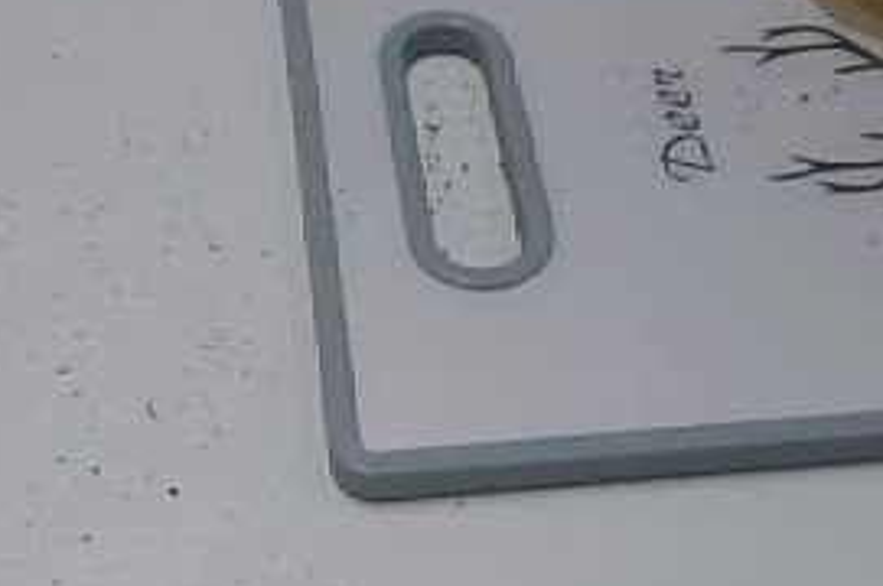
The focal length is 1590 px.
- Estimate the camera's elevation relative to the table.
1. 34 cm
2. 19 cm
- 1
